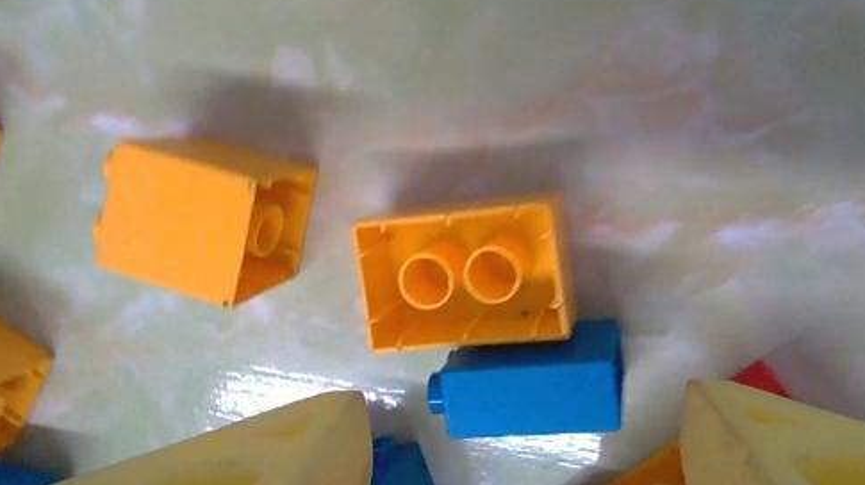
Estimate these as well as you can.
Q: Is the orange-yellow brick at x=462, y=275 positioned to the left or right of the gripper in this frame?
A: Left.
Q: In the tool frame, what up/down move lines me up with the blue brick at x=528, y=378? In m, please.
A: Down: 0.04m.
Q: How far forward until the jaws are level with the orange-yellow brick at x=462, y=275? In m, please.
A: Approx. 0.07m.
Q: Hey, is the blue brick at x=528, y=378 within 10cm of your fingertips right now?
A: Yep.
